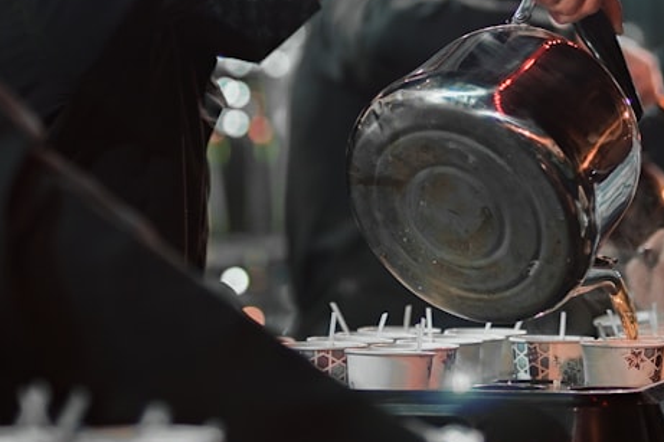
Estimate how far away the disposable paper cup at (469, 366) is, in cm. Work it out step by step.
Opposite edges: (465, 329), (465, 388)
Physical size ≈ 7.5 cm
Size in the image = 388 - 329 = 59 px
Focal length ≈ 1580 px
Depth = focal length × physical size / size in the image = 1580 × 7.5 / 59 = 200.8 cm
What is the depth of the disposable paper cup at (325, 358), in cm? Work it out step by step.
Opposite edges: (288, 343), (347, 365)
Physical size ≈ 7.9 cm
Size in the image = √((347 - 288)² + (365 - 343)²) = 63 px
Depth = focal length × physical size / size in the image = 1580 × 7.9 / 63 = 198.1 cm
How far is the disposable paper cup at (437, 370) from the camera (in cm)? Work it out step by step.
Opposite edges: (396, 344), (458, 344)
Physical size ≈ 7.7 cm
Size in the image = 458 - 396 = 62 px
Depth = focal length × physical size / size in the image = 1580 × 7.7 / 62 = 196.2 cm
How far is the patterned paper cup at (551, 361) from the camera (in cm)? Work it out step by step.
Opposite edges: (512, 362), (583, 362)
Physical size ≈ 9.0 cm
Size in the image = 583 - 512 = 71 px
Depth = focal length × physical size / size in the image = 1580 × 9.0 / 71 = 200.3 cm
